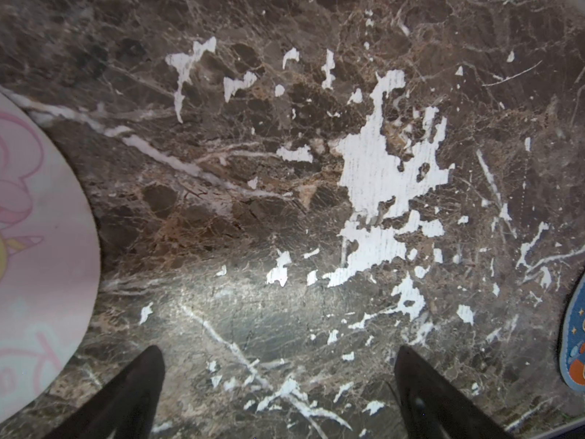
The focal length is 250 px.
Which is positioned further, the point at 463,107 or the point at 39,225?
the point at 463,107

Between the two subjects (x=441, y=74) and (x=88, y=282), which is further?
(x=441, y=74)

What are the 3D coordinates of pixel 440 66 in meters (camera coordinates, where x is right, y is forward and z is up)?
(0.102, 0.177, 0.100)

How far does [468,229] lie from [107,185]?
25.6cm

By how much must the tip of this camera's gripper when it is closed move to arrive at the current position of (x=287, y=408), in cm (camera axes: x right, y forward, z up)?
(0.2, 8.2, -7.7)

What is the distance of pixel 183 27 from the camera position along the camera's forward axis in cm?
11.9

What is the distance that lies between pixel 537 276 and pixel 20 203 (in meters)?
0.398

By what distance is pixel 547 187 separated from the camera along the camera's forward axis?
0.238 meters

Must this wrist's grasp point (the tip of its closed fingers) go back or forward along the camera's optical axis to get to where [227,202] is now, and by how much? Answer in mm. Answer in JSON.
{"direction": "forward", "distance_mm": 45}

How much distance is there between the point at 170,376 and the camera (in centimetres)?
14.5

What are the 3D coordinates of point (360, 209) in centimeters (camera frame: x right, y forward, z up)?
(4.6, 17.2, 0.7)

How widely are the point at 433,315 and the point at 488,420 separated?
0.551 ft

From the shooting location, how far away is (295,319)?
0.168 metres

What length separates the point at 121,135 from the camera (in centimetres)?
11.7

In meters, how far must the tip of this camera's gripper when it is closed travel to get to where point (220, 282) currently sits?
0.065

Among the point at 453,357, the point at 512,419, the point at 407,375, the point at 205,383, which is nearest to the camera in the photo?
the point at 407,375

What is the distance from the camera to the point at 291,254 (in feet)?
0.524

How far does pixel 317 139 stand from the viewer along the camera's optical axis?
0.504 ft

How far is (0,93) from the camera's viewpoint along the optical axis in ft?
0.319

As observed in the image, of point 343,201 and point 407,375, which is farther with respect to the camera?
point 343,201

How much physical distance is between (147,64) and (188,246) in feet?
0.290

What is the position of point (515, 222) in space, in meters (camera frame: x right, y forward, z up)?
(0.197, 0.231, -0.002)

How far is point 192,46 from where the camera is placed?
0.400 ft

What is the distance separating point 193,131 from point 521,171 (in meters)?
0.266

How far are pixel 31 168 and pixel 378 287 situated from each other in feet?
0.699

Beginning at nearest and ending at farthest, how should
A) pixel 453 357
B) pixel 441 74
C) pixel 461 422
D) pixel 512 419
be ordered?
pixel 461 422 < pixel 441 74 < pixel 453 357 < pixel 512 419

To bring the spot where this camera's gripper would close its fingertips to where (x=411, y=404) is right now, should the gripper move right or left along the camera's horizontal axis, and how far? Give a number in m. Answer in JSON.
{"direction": "right", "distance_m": 0.046}
